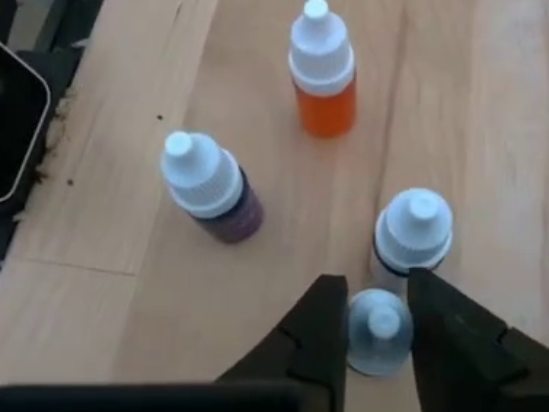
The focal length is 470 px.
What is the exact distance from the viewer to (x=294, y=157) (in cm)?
15.2

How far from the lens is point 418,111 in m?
0.151

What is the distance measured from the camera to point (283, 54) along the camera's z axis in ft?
0.544

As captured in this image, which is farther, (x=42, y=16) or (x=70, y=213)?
(x=42, y=16)

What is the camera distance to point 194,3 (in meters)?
0.179

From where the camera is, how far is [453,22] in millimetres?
160

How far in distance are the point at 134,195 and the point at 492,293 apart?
113 millimetres

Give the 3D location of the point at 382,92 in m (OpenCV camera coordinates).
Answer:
(0.036, -0.038, 0.155)

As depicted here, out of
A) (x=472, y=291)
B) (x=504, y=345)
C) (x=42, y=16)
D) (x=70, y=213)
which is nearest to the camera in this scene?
(x=504, y=345)

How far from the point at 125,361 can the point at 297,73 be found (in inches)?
3.69

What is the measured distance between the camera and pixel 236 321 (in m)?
0.138

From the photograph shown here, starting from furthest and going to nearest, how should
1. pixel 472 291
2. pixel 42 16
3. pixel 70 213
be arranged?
1. pixel 42 16
2. pixel 70 213
3. pixel 472 291

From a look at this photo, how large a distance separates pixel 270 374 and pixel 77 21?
169mm

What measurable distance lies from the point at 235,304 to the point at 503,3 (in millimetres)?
139

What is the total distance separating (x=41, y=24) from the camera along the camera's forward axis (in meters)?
0.185

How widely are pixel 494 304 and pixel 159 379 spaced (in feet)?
0.316

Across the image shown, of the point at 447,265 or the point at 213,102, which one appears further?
the point at 213,102

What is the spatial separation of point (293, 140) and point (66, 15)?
0.335 feet

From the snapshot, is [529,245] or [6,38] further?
[6,38]

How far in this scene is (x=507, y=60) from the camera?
0.152 m

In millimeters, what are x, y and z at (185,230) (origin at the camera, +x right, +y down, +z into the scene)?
(-27, 8, 150)

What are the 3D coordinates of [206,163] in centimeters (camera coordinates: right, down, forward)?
(-1.5, -0.9, 10.9)

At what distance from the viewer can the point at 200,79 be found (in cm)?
16.7
